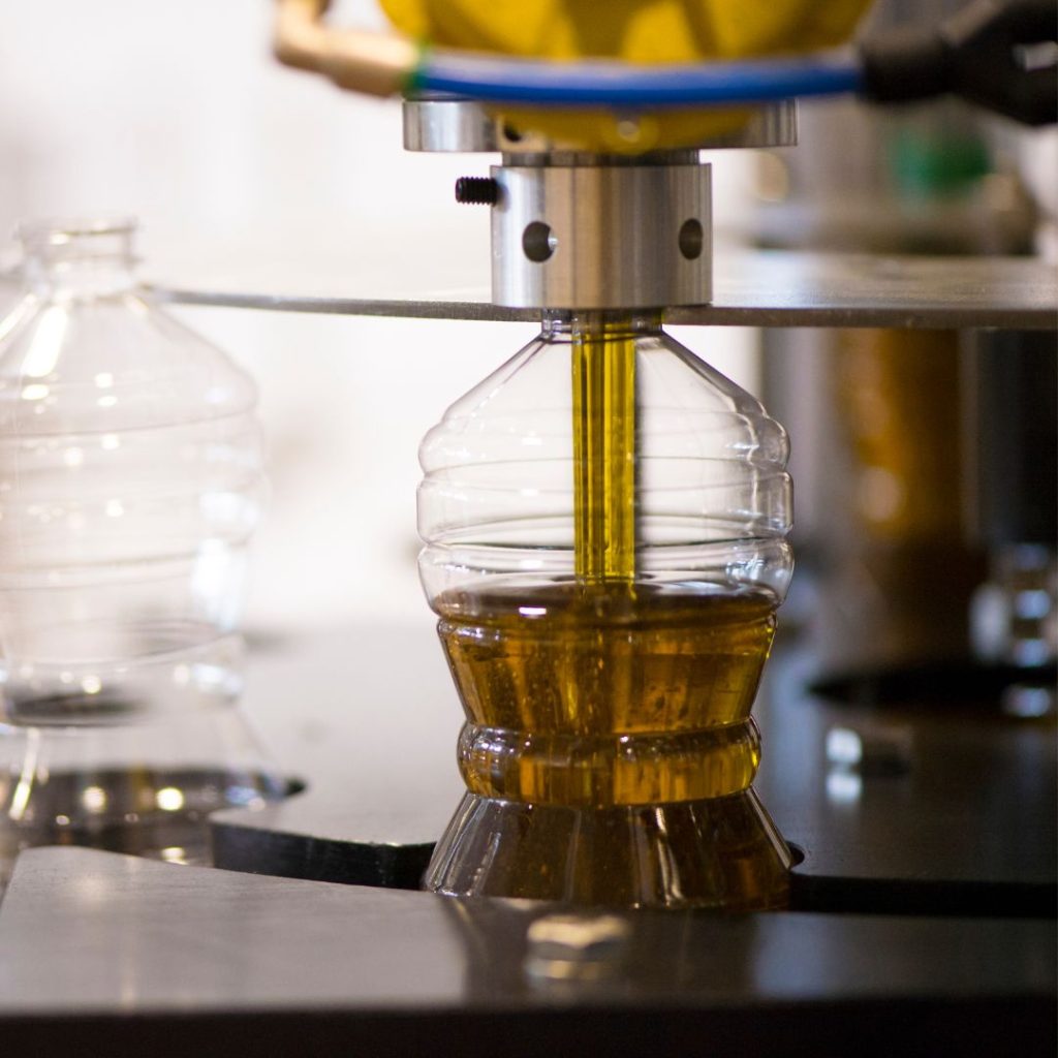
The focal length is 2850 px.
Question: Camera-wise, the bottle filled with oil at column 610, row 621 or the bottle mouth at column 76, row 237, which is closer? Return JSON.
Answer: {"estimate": "bottle filled with oil"}

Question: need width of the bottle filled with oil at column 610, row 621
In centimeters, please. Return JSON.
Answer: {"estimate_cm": 7.9}

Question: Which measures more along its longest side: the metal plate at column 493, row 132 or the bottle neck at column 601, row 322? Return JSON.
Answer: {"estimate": "metal plate"}

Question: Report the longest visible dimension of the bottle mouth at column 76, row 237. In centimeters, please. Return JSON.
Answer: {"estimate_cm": 3.3}

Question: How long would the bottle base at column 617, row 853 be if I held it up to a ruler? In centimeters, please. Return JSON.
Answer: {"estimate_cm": 8.2}

